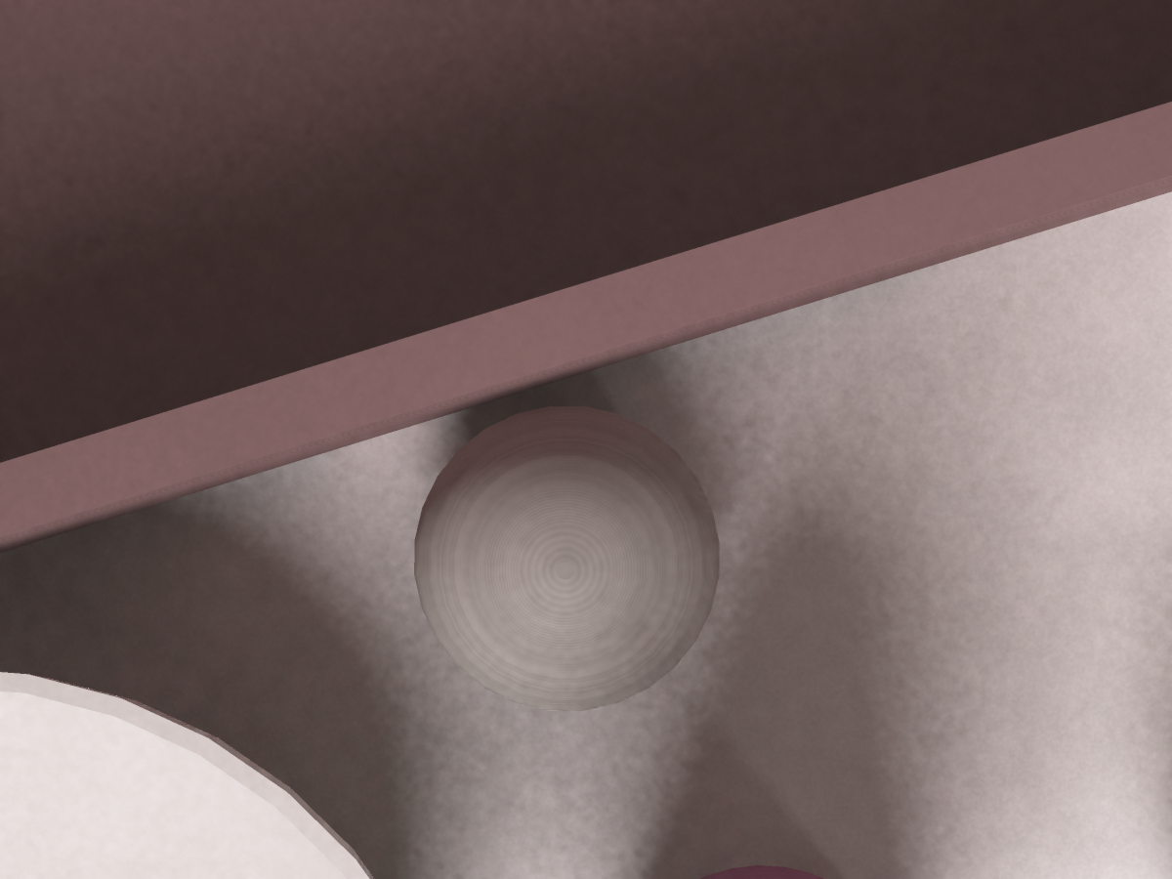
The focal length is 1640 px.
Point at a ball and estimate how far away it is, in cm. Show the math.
Location: (566, 558)
Edges: (414, 558), (718, 558)
Apparent size = 718 - 414 = 304 px
Physical size ~ 5.1 cm
Distance from the camera = focal length * physical size / apparent size = 1640 * 5.1 / 304 = 27.5 cm
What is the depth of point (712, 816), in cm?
31.5
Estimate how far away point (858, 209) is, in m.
0.24
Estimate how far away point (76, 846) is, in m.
0.31
